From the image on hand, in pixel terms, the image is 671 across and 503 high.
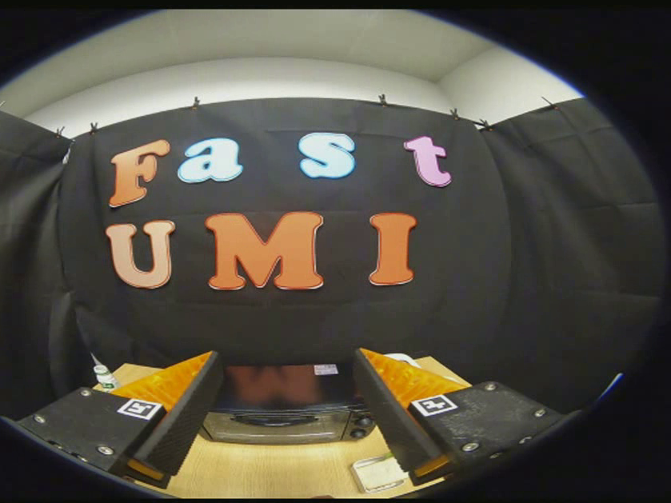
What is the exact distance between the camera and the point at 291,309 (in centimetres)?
80.8

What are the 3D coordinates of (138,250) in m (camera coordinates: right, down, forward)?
(-0.647, -0.012, 0.692)

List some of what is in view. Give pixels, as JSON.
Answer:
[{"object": "pale wooden desk", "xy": [273, 470]}]

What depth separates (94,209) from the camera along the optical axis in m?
0.636

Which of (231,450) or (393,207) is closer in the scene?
(231,450)

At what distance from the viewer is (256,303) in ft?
2.577

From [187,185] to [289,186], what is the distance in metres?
0.328

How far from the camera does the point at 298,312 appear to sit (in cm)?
81.3

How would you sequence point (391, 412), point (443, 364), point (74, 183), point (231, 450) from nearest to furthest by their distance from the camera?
point (391, 412), point (231, 450), point (74, 183), point (443, 364)

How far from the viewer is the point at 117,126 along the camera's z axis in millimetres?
631

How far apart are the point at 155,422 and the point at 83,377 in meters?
1.198

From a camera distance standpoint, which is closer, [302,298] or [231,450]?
[231,450]

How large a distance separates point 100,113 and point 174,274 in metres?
1.043

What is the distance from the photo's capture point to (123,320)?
0.704 m

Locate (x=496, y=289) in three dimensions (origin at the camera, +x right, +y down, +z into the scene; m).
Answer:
(0.691, 0.165, 0.944)

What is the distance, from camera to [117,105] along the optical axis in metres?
0.691

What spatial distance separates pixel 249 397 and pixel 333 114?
3.150 ft

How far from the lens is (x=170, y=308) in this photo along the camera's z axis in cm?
73.3
